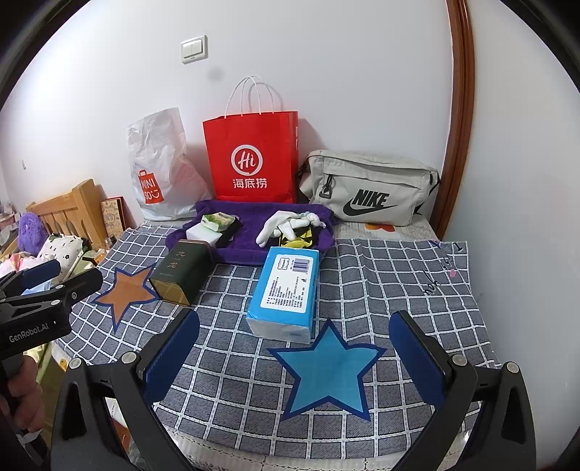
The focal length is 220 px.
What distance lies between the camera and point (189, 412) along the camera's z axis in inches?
8.51

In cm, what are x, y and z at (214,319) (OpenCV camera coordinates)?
(-13.8, 12.4, 35.2)

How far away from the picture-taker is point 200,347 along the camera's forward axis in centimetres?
30.3

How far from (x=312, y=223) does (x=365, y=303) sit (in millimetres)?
206

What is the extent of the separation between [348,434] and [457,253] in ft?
1.59

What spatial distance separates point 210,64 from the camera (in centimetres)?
46.7

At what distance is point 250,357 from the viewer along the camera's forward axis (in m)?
0.29

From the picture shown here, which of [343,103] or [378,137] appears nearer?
[343,103]

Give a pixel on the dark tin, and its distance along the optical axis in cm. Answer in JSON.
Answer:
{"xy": [181, 270], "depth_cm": 35.5}

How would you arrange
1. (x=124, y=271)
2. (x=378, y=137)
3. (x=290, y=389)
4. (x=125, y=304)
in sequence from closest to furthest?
(x=290, y=389)
(x=125, y=304)
(x=124, y=271)
(x=378, y=137)

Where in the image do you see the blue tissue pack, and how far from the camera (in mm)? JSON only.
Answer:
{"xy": [286, 290], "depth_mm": 328}

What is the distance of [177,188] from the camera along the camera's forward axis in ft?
1.73

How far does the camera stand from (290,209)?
58.7 centimetres

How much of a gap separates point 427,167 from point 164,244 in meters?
0.74

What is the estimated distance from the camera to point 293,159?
0.55 meters

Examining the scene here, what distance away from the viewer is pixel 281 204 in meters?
0.59

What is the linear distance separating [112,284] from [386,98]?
2.880 ft

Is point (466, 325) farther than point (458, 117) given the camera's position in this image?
No

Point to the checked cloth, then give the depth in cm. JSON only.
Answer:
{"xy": [381, 275], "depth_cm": 42.6}

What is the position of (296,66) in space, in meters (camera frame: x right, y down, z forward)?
(0.004, -0.502, 0.472)
